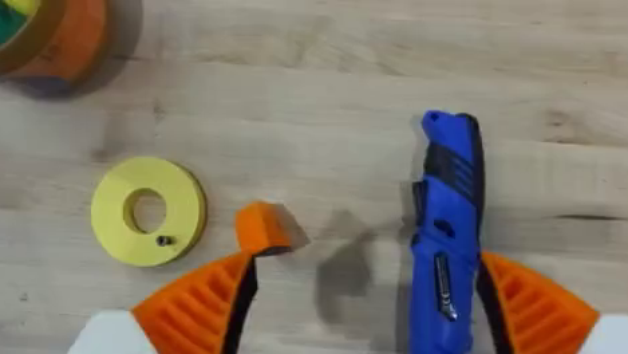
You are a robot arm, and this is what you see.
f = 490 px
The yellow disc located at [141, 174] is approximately 9.3 cm in width.
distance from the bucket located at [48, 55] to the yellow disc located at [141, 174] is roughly 10.3 cm
